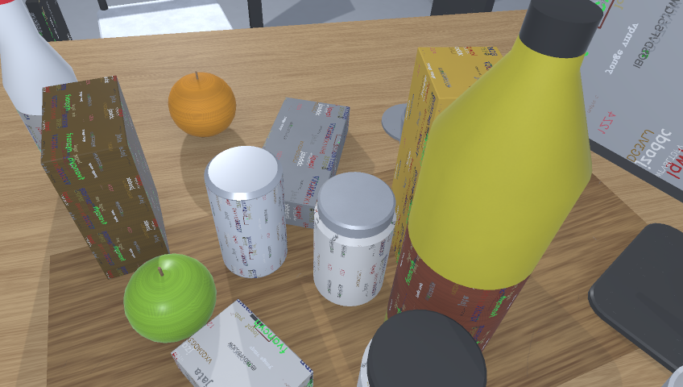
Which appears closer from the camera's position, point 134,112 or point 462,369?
point 462,369

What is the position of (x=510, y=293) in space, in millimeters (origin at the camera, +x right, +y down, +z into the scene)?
(107, 63, 290)

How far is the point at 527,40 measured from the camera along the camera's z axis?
0.202m

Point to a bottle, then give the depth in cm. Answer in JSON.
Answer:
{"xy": [500, 175], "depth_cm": 22.2}

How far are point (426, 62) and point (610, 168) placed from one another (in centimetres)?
38.1

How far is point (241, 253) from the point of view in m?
0.423

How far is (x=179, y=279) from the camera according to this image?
37.5 cm

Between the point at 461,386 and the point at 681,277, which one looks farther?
the point at 681,277

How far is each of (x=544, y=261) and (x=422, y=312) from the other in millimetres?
264

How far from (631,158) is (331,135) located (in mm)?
312

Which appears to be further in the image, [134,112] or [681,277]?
[134,112]

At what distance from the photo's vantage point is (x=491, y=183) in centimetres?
22.5

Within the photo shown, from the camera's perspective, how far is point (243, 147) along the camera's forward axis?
1.338ft

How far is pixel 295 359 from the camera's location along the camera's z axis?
14.56 inches

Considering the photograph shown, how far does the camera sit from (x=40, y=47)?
41.2 centimetres

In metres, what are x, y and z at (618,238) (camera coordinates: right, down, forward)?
(0.312, 0.050, 0.517)

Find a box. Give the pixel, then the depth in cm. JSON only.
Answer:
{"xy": [307, 152], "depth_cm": 53.1}

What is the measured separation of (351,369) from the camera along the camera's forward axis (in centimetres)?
39.9

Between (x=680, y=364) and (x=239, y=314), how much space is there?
15.40 inches
